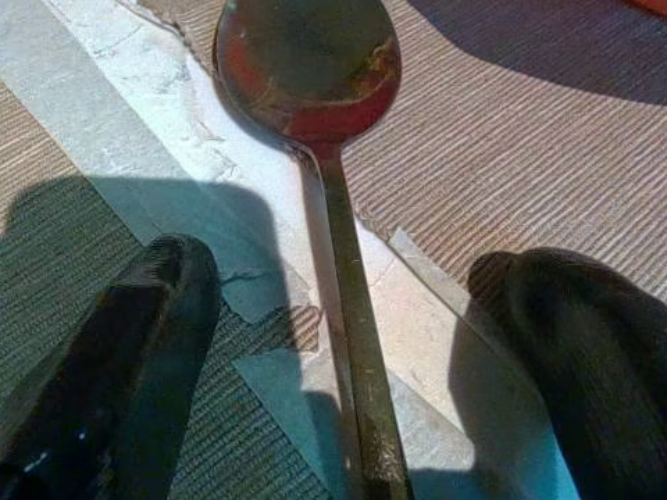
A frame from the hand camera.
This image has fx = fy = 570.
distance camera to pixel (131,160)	11.7 cm
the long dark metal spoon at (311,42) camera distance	12.8 cm
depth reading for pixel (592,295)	8.1 cm
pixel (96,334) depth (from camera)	7.2 cm
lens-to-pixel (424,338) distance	10.1 cm
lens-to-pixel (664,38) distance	14.2 cm
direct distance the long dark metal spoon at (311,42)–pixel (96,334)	8.5 cm
